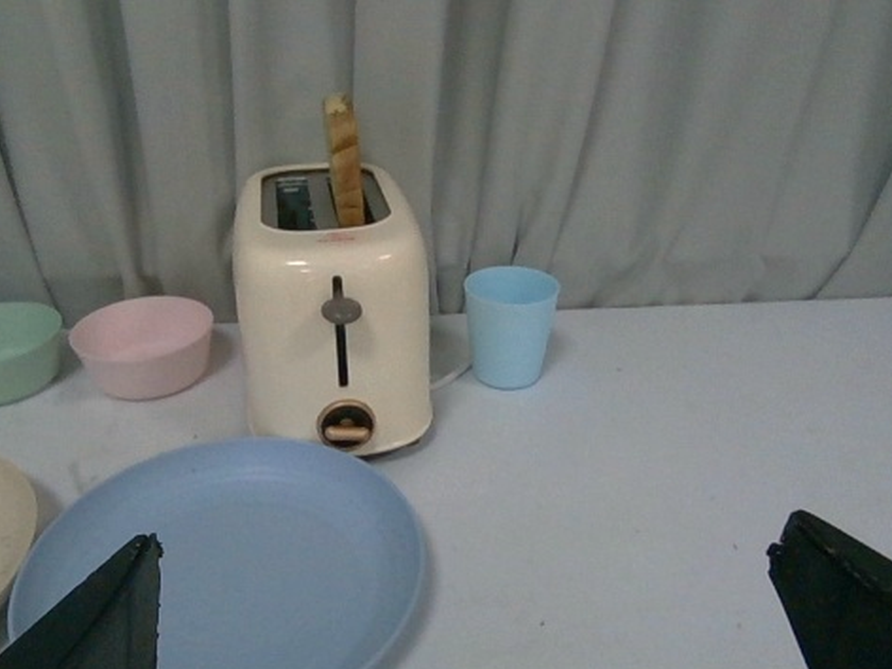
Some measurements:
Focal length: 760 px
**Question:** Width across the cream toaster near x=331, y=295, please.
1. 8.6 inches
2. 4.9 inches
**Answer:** 2. 4.9 inches

